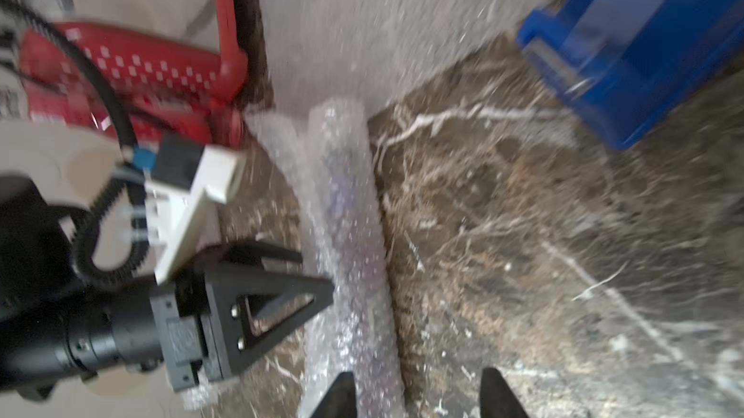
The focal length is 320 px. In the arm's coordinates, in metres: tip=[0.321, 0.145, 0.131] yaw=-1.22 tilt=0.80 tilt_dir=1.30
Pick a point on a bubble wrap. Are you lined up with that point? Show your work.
Bubble wrap: at (322, 156)
Going straight down, the gripper lands at: (552, 291)
Error right in the image ≈ -0.162 m
Error up in the image ≈ 0.081 m
Image right, in the arm's axes = (cos(yaw), sin(yaw)) = (cos(-1.22), sin(-1.22)) = (0.344, -0.939)
Image up, in the arm's axes = (-sin(yaw), cos(yaw)) = (0.939, 0.344)
Move = error right × image right + error up × image up = -0.162 × (0.344, -0.939) + 0.081 × (0.939, 0.344) = (0.020, 0.180) m
Goal = tip + move = (0.321, 0.145) + (0.020, 0.180) = (0.341, 0.325) m
Distance to move = √(0.020² + 0.180²) = 0.181 m
Lined up (within 0.02 m)? 0.181 ≥ 0.02, so no
